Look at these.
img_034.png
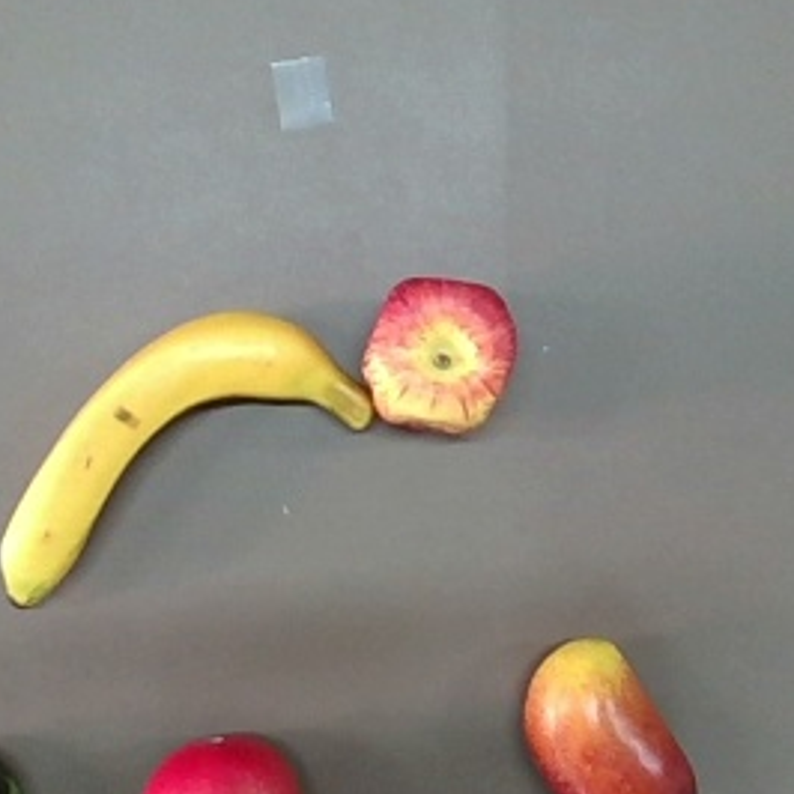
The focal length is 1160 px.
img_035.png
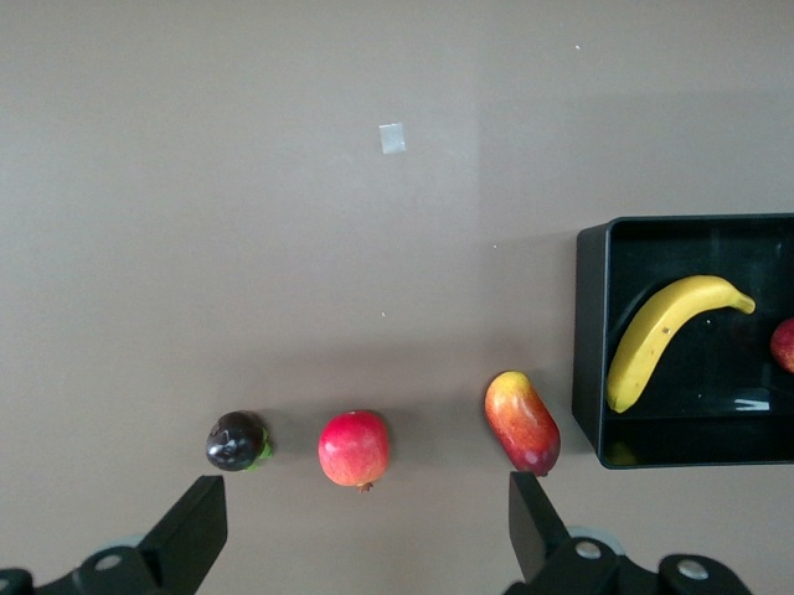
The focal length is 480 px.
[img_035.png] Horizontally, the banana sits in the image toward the right.
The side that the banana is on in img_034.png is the left.
